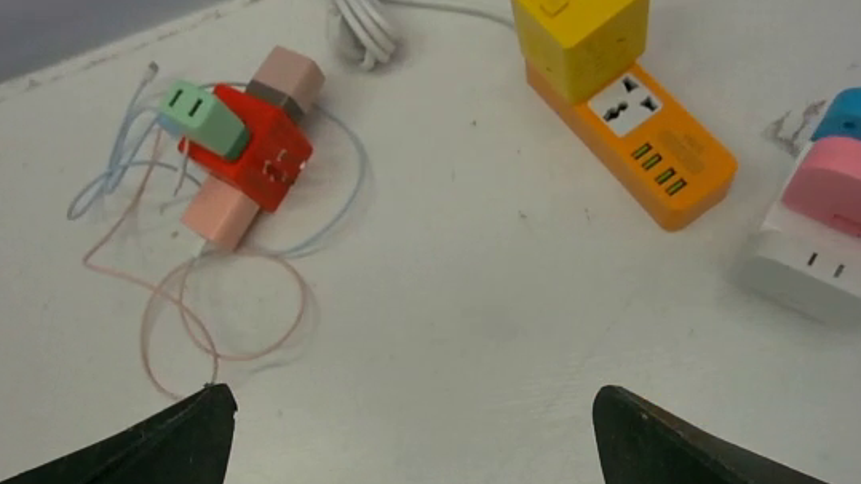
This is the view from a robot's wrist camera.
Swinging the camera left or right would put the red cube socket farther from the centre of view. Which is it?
Right.
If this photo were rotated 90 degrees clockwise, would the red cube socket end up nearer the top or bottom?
Top.
